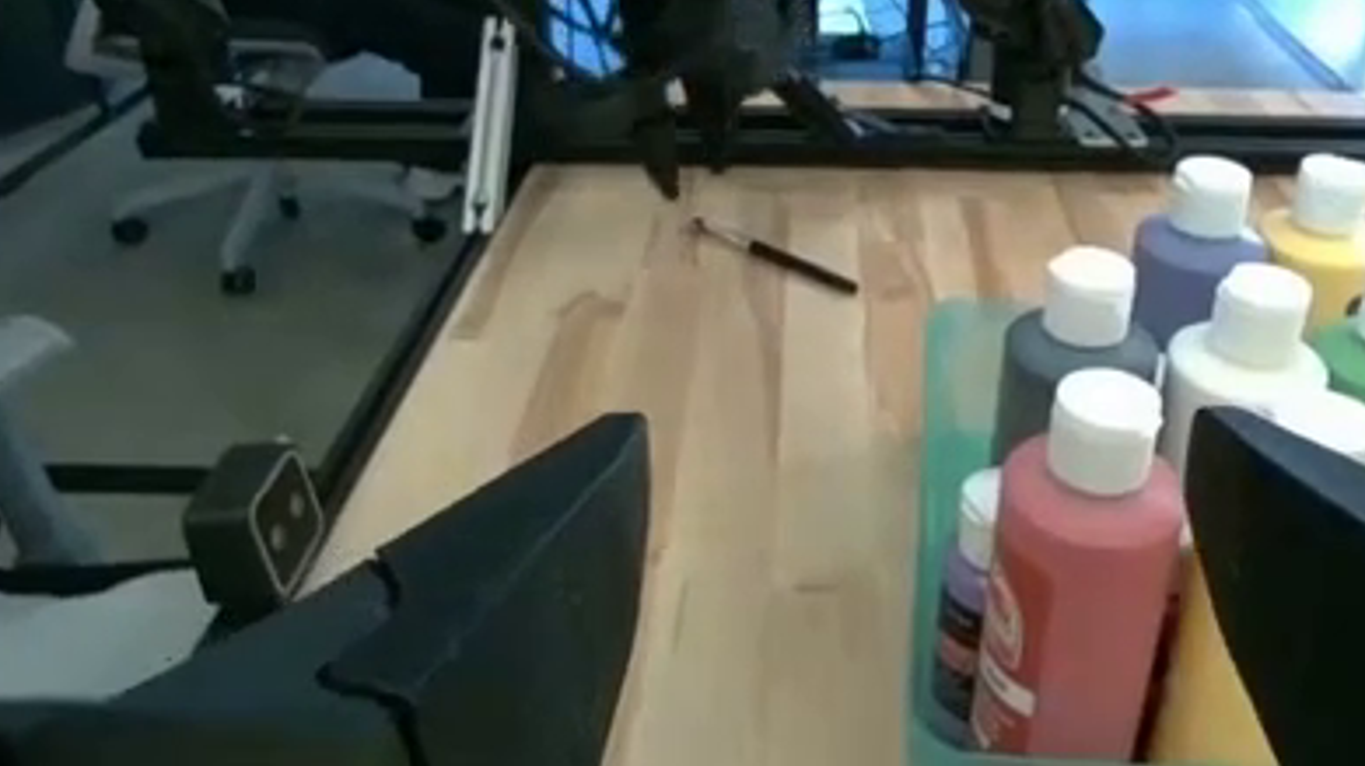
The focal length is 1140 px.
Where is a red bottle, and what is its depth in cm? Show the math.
Pixel: (1090, 487)
Opposite edges: (995, 554), (1175, 576)
Apparent span = √((1175 − 995)² + (576 − 554)²) = 181 px
Actual span ≈ 4.7 cm
Distance = focal length × actual span / apparent span = 1140 × 4.7 / 181 = 29.6 cm
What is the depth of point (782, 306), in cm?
65.2
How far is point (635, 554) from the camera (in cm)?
9.9
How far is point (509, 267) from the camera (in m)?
0.686
